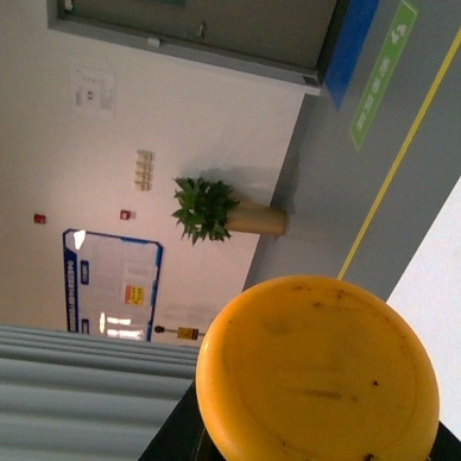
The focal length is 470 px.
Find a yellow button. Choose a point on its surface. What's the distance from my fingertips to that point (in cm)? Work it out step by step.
Where the fingertips would meet: pixel (279, 378), depth ≈ 10.0 cm
Yellow button: pixel (316, 384), depth ≈ 6.8 cm
Forward = object depth - fingertip depth = 6.8 - 10.0 = -3.2 cm
Right of the fingertips ≈ 0.3 cm
Down from the fingertips ≈ -0.6 cm
Straight-line distance = √(forward² + right² + down²) = √((-3.2)² + 0.3² + (-0.6)²) = 3.3 cm
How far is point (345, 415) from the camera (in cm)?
6.6
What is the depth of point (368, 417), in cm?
6.7
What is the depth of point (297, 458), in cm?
6.3
